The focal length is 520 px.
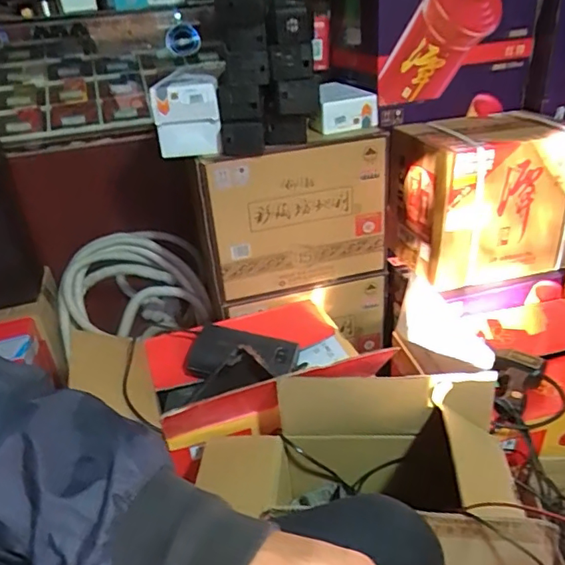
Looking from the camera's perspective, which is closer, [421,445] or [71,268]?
[421,445]

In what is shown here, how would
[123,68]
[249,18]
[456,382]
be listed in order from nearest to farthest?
[456,382] < [249,18] < [123,68]

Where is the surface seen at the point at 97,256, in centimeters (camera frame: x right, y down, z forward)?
(-46.7, -6.5, 131.0)

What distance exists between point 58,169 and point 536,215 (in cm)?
119.3

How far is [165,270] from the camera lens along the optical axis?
1.358 m

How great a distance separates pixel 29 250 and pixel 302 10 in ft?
2.500

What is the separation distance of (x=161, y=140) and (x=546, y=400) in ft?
2.637

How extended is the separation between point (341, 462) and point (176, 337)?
0.409 m

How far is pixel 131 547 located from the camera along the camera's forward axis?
28.3 cm

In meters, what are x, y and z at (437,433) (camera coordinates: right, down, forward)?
(0.230, 0.224, 0.768)

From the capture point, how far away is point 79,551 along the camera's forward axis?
0.265m

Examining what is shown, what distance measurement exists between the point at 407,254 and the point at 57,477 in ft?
3.171

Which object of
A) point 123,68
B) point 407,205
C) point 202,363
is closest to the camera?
point 202,363

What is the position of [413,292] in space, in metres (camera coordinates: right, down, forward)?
(0.256, 0.019, 1.014)

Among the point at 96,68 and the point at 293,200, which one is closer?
the point at 293,200

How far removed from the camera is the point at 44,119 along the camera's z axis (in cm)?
123.6

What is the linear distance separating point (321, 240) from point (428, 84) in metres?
0.395

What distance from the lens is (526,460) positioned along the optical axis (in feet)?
2.700

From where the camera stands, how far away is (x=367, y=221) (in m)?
1.087

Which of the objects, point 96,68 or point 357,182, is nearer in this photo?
point 357,182

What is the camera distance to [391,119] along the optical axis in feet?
3.542

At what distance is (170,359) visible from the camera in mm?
1019

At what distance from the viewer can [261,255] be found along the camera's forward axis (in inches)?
42.05
